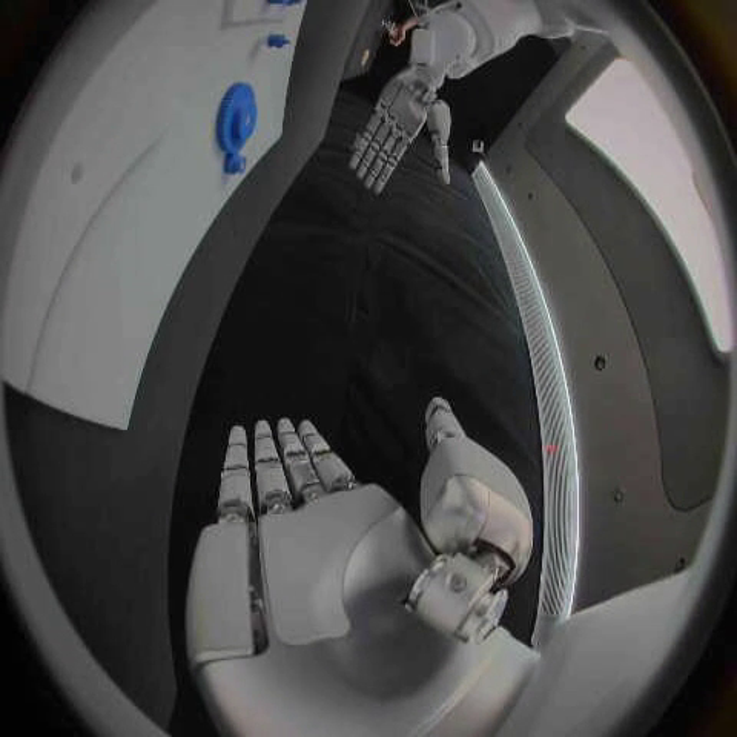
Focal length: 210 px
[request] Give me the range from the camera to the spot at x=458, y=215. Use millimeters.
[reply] About 1340 millimeters from the camera.
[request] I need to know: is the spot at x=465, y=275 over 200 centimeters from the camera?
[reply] no
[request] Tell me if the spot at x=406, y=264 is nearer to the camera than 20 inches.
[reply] no
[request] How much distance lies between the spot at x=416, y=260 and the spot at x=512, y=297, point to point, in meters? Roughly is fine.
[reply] Around 0.84 meters.
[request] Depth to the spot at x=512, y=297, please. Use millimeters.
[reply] Depth: 1219 millimeters.
